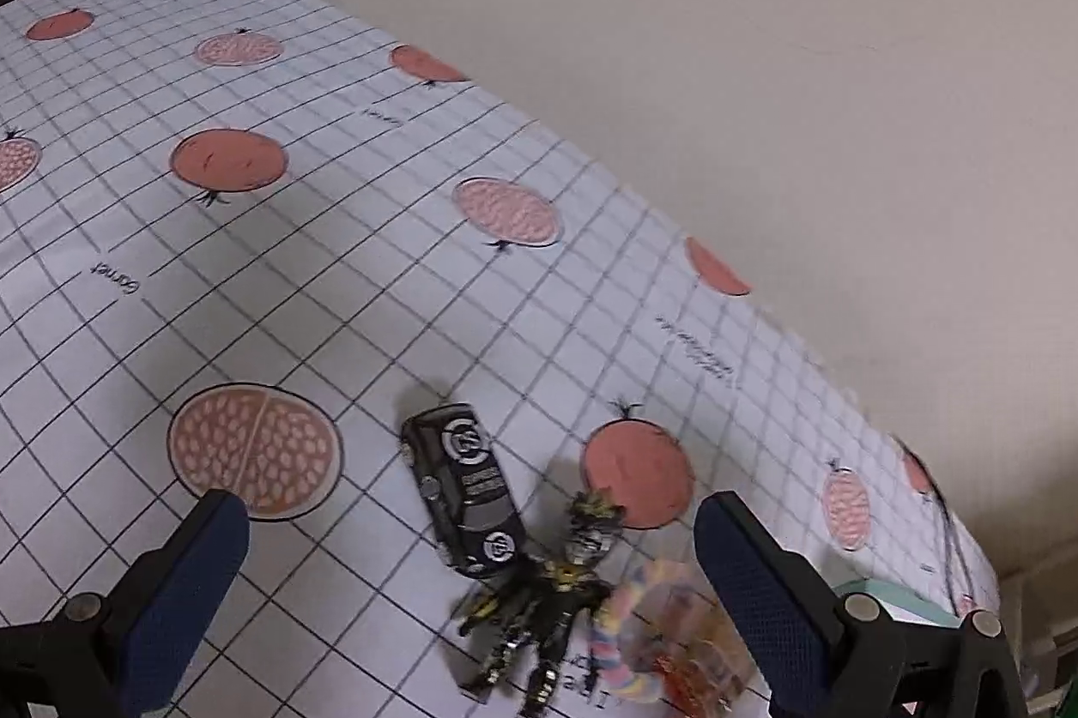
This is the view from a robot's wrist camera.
[request] How far away does the wrapped cracker packet sit from the point where this was shot in metres? Digits only.
[reply] 0.180
[request] wondering how long the black toy car is
Measure in metres. Digits only.
[reply] 0.071
